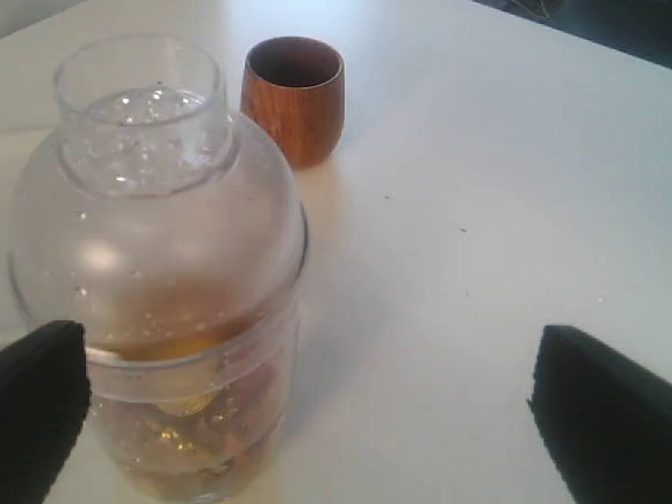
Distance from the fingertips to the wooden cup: 26 cm.
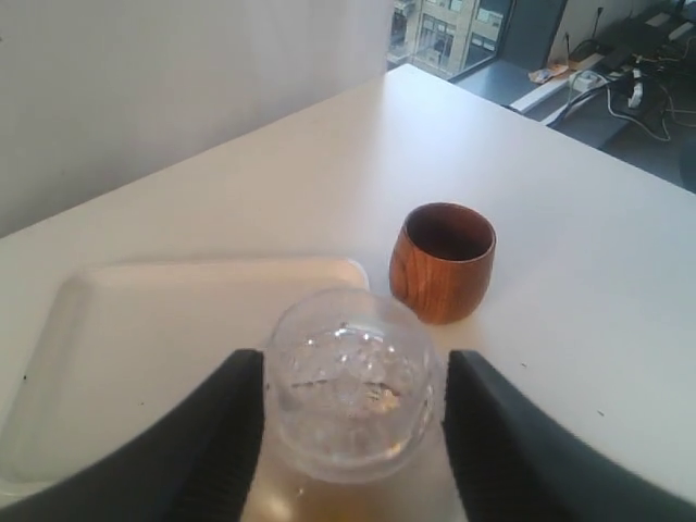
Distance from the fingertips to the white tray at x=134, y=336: 32 cm.
